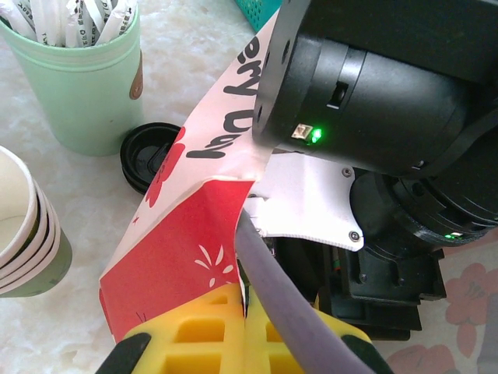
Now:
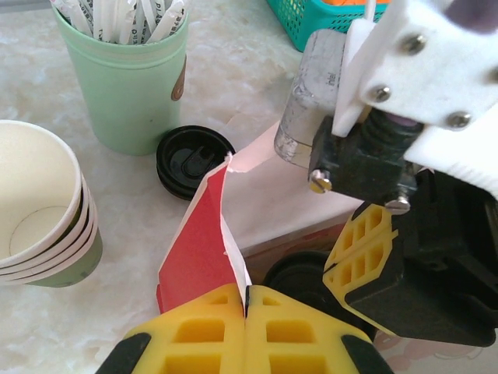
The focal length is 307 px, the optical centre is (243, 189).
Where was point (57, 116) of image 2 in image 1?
[14, 120]
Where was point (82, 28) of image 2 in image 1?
[24, 32]
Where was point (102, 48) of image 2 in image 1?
[48, 52]
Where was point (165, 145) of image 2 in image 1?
[128, 144]
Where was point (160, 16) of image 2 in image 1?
[108, 16]
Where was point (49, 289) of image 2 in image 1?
[19, 299]
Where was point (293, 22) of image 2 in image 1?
[253, 10]
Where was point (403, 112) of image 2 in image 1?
moved
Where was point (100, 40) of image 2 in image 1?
[46, 44]
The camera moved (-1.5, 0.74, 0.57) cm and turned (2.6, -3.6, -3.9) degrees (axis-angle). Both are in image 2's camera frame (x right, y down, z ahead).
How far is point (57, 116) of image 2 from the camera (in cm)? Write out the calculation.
Match in image 1: (14, 120)
Lens distortion: small
Without the rotation = (14, 120) rotated by (-2.6, 3.6, 3.9) degrees = (49, 123)
Disparity in x = 49 - 57 = -8 px, too small to triangulate
Depth: about 36.0 cm
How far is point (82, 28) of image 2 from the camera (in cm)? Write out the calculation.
Match in image 1: (24, 32)
Lens distortion: small
Without the rotation = (24, 32) rotated by (-2.6, 3.6, 3.9) degrees = (66, 42)
Disparity in x = 66 - 82 = -16 px
Pixels from centre = 66 - 243 = -177 px
Depth = (focal length * move right - pixels from centre * move ahead) / disparity = (307 * (-1.5) - (-177) * 0.57) / (-16) = (-460.5 - (-100.89)) / (-16) = -359.61 / (-16) = 22.5 cm
